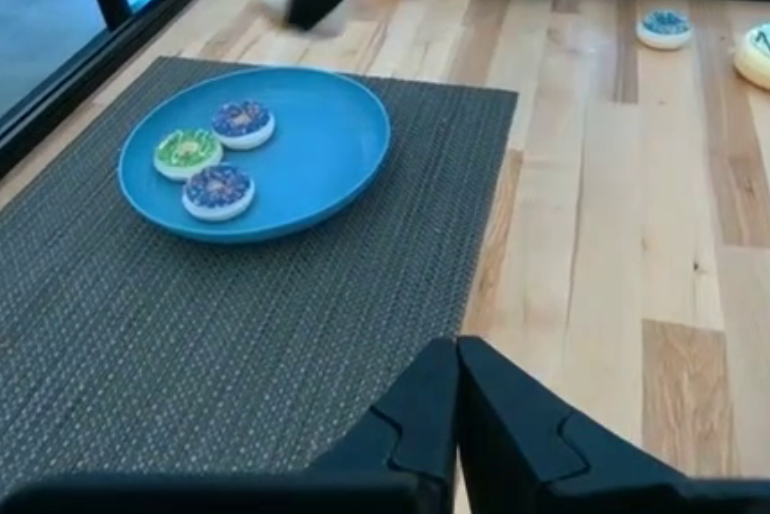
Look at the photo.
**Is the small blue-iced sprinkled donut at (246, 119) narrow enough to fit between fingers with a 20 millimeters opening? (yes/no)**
No.

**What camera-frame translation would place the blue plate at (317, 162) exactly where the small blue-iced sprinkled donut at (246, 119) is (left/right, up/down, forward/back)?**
Left 60 millimeters, up 38 millimeters and forward 19 millimeters.

